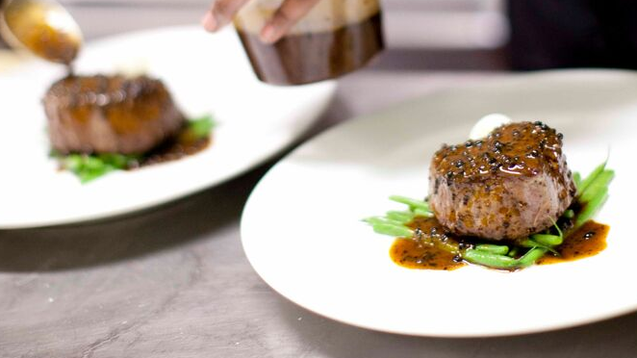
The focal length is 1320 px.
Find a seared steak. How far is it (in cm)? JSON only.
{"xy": [501, 183], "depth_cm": 63.5}
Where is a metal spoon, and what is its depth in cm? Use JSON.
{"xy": [21, 2], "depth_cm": 95.8}
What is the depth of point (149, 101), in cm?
82.0
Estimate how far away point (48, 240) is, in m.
0.751
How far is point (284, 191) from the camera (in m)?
0.703
